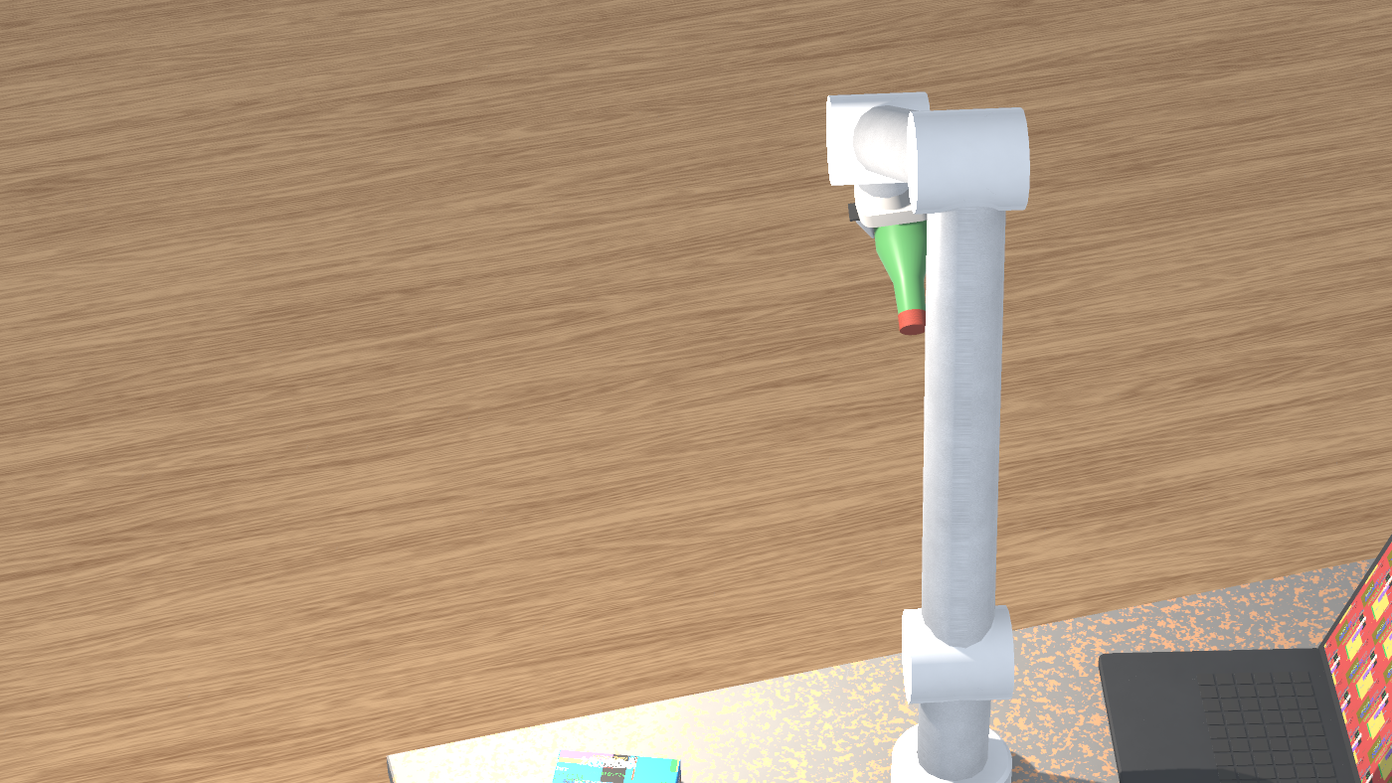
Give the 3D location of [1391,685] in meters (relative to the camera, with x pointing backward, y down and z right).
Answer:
(-2.929, 0.279, 0.661)

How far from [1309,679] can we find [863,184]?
66.3 centimetres

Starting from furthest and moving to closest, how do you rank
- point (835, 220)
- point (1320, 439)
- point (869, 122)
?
point (835, 220)
point (1320, 439)
point (869, 122)

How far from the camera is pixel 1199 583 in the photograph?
439.8 centimetres

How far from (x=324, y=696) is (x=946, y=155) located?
74.77 inches

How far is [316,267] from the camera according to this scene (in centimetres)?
505.5

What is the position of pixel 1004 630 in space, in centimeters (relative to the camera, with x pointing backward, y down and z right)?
(-283.7, 22.0, 28.4)

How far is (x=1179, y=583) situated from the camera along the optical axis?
4.399 m

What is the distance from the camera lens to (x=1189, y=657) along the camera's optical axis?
3092 millimetres

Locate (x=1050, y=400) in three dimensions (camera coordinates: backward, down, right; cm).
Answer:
(-474.3, 1.5, 54.6)

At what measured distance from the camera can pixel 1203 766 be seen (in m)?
2.968

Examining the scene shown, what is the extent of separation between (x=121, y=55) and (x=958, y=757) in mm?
3137

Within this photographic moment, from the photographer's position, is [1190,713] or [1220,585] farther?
[1220,585]

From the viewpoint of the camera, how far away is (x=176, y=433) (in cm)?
470.9

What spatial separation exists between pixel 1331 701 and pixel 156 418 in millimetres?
2255

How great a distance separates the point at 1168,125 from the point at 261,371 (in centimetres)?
165.3

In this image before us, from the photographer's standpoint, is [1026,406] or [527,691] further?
[1026,406]

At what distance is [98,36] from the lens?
18.550 feet

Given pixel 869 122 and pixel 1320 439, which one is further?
pixel 1320 439

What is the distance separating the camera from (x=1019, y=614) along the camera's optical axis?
14.275 feet

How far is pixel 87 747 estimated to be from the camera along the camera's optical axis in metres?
4.164

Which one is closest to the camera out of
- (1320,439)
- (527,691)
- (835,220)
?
(527,691)

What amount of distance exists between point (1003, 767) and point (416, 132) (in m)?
2.687
